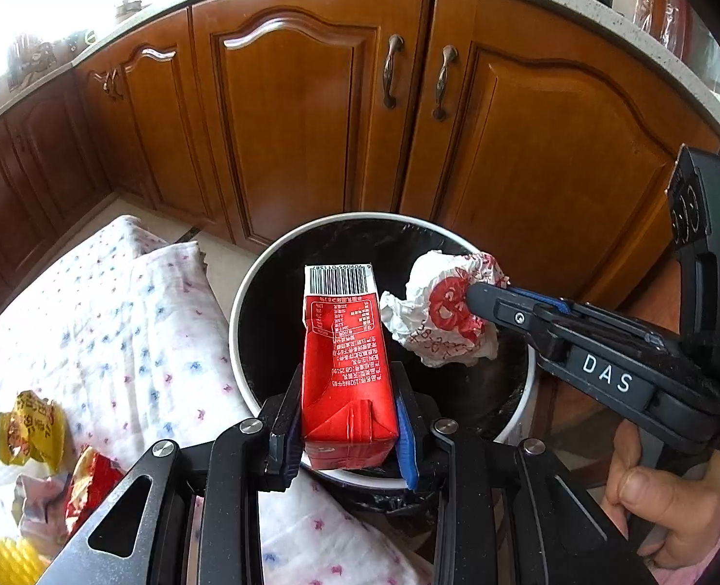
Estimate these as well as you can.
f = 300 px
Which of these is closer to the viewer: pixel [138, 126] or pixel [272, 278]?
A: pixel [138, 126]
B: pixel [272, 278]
B
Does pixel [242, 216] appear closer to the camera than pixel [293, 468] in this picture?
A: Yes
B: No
B
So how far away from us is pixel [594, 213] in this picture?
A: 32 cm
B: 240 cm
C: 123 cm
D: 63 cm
A
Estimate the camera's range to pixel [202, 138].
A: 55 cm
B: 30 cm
A
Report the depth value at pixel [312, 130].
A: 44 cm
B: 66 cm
A
